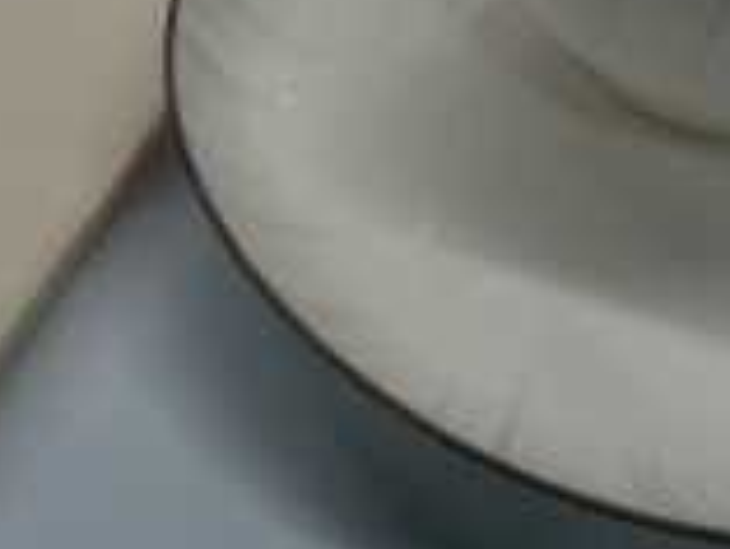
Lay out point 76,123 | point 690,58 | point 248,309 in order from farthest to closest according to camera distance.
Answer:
point 76,123 > point 248,309 > point 690,58

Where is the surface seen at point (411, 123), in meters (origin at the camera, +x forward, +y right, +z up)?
(0.204, 0.008, 0.030)

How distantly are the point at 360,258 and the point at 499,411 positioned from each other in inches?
1.47

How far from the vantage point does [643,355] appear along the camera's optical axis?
17.9 centimetres

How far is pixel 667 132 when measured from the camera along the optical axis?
0.207 meters

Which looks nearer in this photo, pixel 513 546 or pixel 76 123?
pixel 513 546

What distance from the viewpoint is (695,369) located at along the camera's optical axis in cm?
17.8

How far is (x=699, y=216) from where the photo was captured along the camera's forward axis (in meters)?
0.197

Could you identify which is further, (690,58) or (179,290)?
(179,290)

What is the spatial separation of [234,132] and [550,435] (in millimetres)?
76

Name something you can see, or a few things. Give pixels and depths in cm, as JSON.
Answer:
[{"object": "saucer", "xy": [430, 234], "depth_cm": 18.9}]

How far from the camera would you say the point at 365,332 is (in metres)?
0.169

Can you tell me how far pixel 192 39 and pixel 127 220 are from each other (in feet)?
0.123

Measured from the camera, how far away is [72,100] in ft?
0.682

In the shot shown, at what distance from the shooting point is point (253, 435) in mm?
171

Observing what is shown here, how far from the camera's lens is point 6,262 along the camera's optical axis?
0.603 ft

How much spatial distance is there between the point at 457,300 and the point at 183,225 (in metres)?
0.054

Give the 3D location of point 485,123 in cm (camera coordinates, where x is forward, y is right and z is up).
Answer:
(20.6, 2.3, 3.0)
